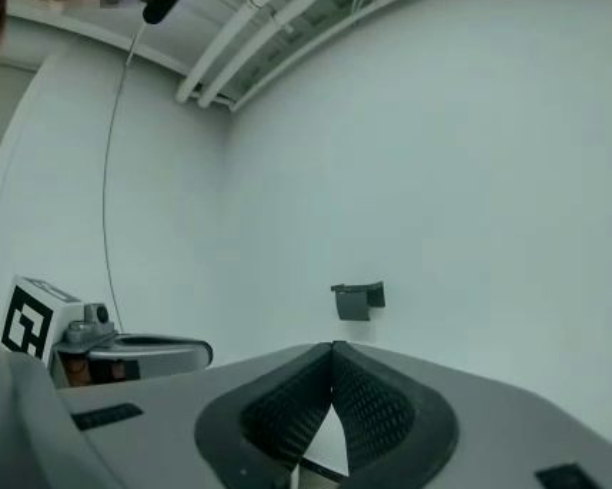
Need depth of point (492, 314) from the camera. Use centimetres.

50.6

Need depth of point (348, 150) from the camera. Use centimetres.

91.0

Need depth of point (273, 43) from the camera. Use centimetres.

133.9

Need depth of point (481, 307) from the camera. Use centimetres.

53.3

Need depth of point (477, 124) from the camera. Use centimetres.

55.0

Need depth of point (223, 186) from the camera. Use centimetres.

166.9

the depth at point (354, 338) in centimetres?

83.2

